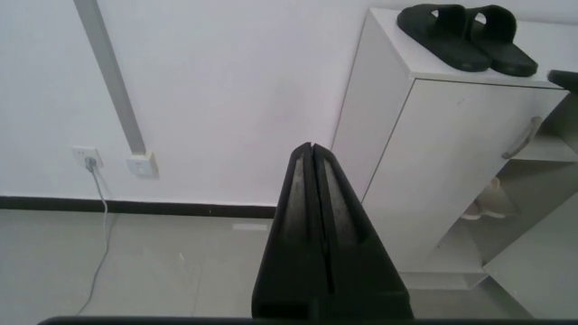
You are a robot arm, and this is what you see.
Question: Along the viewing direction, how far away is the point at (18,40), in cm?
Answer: It's 54.3 cm away.

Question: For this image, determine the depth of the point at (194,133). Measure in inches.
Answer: The depth is 27.4 in.

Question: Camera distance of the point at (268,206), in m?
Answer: Approximately 0.889 m.

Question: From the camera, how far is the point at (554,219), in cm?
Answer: That's 57.9 cm.

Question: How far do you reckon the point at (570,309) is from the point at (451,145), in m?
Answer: Estimated: 0.456 m.

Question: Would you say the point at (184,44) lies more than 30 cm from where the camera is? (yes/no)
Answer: Yes.

